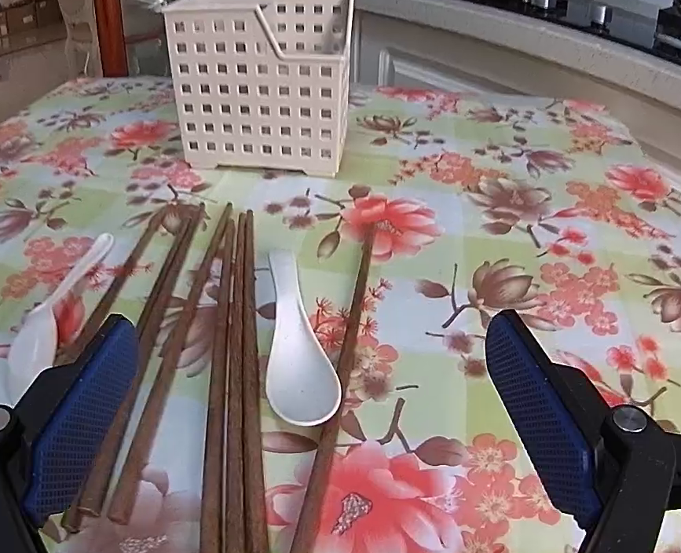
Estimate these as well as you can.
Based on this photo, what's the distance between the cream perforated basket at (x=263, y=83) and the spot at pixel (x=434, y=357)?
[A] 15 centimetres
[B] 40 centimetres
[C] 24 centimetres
C
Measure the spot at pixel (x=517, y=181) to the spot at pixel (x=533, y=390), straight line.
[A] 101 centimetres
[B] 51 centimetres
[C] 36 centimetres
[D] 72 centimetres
C
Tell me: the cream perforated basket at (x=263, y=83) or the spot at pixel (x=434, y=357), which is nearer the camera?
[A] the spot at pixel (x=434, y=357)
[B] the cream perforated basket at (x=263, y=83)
A
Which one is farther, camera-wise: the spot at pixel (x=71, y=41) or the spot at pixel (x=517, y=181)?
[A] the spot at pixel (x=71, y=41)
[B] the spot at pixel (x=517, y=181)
A
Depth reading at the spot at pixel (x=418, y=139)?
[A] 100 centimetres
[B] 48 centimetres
B
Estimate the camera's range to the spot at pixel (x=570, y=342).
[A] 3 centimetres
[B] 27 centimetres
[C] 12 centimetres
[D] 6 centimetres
B
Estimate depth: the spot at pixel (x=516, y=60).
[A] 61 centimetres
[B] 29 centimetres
A
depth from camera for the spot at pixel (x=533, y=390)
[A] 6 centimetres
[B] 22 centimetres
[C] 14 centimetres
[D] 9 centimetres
D
